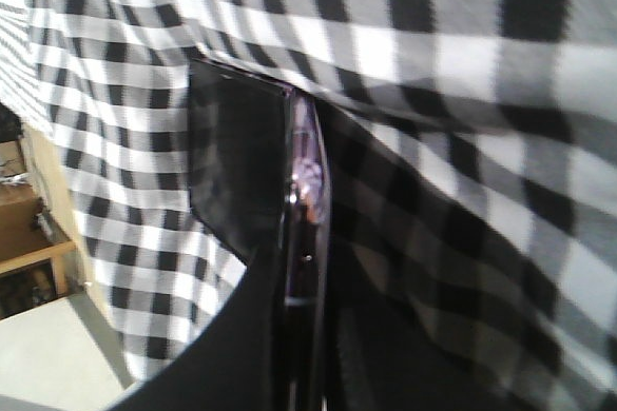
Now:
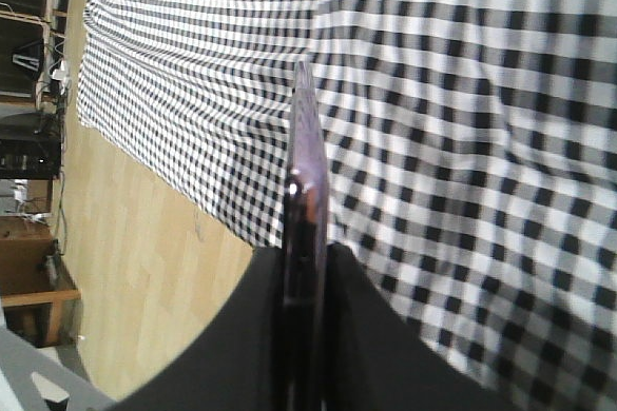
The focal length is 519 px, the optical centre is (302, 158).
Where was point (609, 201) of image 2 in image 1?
hidden
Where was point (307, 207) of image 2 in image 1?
moved
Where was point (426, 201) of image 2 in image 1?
[141, 145]
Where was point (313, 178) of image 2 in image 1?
moved
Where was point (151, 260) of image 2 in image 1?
hidden
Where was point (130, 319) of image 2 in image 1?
hidden
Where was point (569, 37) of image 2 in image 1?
out of view
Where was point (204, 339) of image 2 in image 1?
on the gripper
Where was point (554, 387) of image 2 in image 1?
hidden
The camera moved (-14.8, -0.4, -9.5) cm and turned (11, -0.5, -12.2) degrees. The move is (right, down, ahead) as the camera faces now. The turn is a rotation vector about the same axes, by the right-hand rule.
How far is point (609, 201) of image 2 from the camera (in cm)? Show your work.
In image 1: hidden, so can't triangulate
Depth by eye ≈ 26.0 cm
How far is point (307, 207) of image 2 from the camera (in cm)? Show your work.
In image 1: it moved, so can't triangulate
Depth by eye ≈ 10.4 cm
